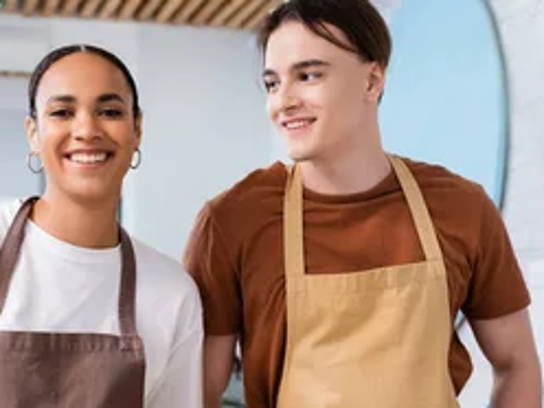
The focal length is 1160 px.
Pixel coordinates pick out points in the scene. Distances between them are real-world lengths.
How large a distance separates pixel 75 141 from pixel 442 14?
7.31 ft

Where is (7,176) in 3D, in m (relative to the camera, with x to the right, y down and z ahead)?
(-1.49, -0.15, 6.49)

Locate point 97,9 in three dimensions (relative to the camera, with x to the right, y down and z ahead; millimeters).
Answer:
(-786, -875, 5189)

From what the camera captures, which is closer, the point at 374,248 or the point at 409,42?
the point at 374,248

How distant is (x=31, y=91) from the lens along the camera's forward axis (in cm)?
139

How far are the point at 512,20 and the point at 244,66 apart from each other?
270 cm

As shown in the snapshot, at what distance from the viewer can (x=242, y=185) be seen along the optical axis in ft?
4.95

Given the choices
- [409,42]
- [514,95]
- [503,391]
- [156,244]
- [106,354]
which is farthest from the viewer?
[156,244]

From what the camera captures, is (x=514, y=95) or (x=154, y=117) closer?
(x=514, y=95)

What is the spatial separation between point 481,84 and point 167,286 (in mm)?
1906

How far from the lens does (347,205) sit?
4.85 feet

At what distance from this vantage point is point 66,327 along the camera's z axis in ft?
4.40

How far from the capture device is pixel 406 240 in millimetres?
1465

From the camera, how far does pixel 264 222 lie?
146cm

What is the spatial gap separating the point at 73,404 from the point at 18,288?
15 cm

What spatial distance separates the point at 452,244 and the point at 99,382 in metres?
0.48

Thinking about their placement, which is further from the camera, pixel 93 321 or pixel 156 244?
pixel 156 244

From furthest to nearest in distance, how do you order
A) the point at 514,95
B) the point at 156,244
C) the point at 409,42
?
the point at 156,244 > the point at 409,42 > the point at 514,95

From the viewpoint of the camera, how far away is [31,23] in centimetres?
547

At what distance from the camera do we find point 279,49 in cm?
142

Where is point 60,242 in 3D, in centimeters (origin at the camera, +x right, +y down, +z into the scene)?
(-25, 5, 137)

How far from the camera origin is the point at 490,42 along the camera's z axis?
3.09 metres

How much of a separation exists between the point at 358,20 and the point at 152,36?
4.18 metres
